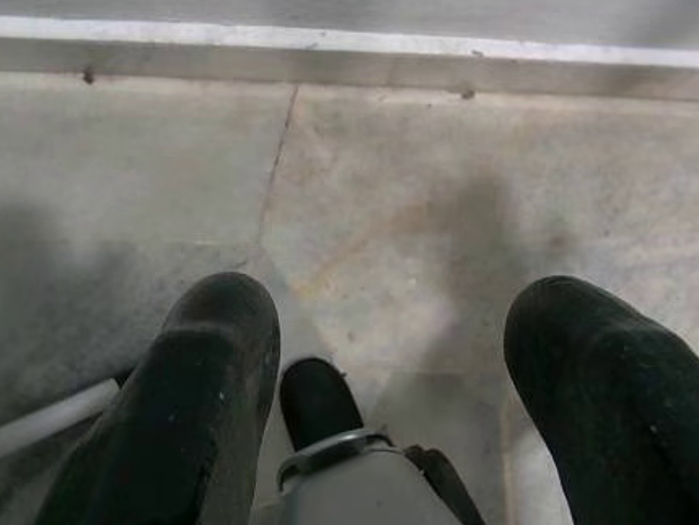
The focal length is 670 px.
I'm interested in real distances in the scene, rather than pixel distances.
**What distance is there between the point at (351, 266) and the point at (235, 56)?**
23.6 cm

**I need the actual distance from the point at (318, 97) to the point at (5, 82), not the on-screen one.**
32.4 cm

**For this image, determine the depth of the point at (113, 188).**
67.0 cm

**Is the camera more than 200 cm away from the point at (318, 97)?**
Nope

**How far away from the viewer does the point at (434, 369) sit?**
67.5 cm

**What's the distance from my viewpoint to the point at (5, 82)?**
67.4 cm

